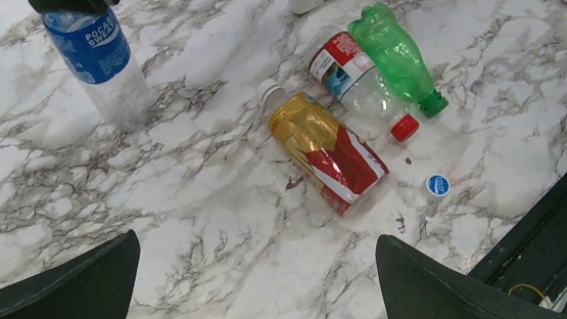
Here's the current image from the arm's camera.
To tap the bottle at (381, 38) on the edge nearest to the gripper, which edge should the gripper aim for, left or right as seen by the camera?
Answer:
left
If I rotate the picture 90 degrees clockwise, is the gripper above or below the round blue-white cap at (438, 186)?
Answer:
above
